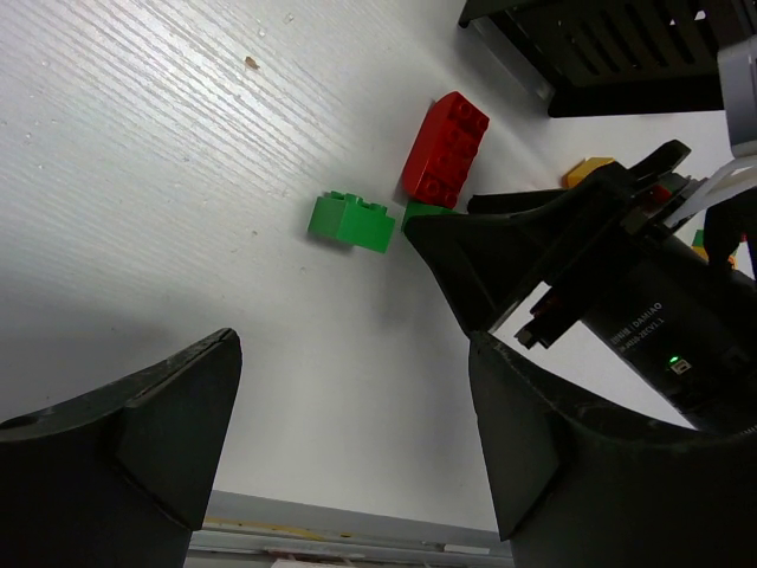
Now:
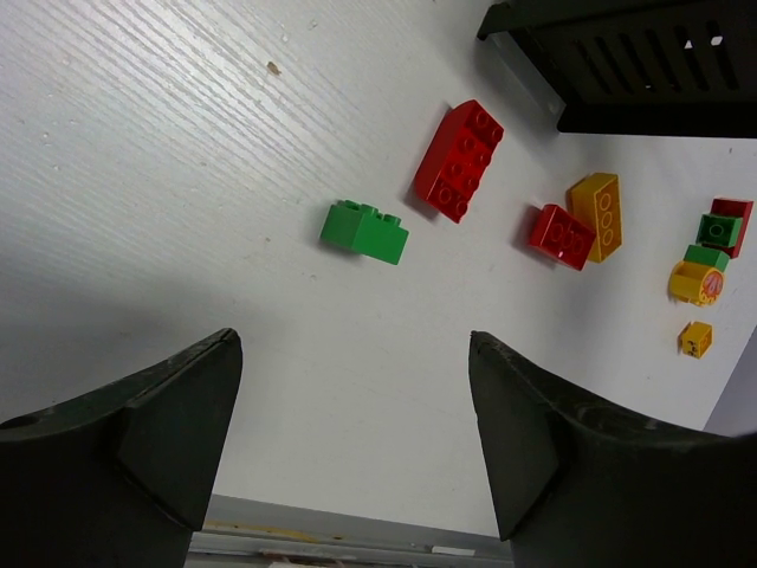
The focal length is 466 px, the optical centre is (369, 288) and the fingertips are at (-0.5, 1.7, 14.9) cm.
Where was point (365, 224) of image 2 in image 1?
[349, 213]
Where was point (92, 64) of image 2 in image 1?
[71, 65]
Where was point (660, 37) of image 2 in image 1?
[642, 15]
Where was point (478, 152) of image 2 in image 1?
[463, 142]
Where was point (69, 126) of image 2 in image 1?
[51, 125]
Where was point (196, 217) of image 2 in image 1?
[182, 212]
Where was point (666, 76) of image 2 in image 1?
[651, 53]
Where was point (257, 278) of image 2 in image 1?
[245, 272]
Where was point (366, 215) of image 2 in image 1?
[350, 204]
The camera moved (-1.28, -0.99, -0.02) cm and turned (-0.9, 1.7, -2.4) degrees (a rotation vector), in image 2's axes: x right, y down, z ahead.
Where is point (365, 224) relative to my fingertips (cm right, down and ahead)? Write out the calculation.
Match in image 1: (349, 213)
Lens distortion: small
With the camera's turn undone = (349, 213) rotated by (0.9, -1.7, 2.4) degrees = (338, 204)
Parallax in x = 338 - 365 = -27 px
Pixels from centre = 338 - 369 = -31 px
Depth = (focal length * move right - pixels from centre * move ahead) / parallax = (466 * (-1.28) - (-31) * (-0.02)) / (-27) = (-596.48 - 0.62) / (-27) = -597.1 / (-27) = 22.1 cm
Right of the camera = (x - centre x) * depth / focal length = (365 - 369) * 22.1 / 466 = -0.2 cm
Down from the camera = (y - centre y) * depth / focal length = (224 - 288) * 22.1 / 466 = -3.0 cm
From the fingertips = (right, down, depth) - fingertips = (-0.2, -3.0, 22.1) - (-0.5, 1.7, 14.9) = (0.3, -4.7, 7.2) cm
Between the fingers? no
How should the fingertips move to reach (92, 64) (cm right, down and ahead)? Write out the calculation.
Match in image 1: (71, 65)
Lens distortion: small
With the camera's turn undone = (71, 65) rotated by (0.9, -1.7, 2.4) degrees = (59, 38)
Parallax in x = 59 - 92 = -33 px
Pixels from centre = 59 - 369 = -310 px
Depth = (focal length * move right - pixels from centre * move ahead) / parallax = (466 * (-1.28) - (-310) * (-0.02)) / (-33) = (-596.48 - 6.2) / (-33) = -602.68 / (-33) = 18.3 cm
Right of the camera ~ -11.1 cm
Down from the camera ~ -8.9 cm
From the fingertips = (right, down, depth) - fingertips = (-11.1, -8.9, 18.3) - (-0.5, 1.7, 14.9) = (-10.6, -10.6, 3.4) cm
Between the fingers? no
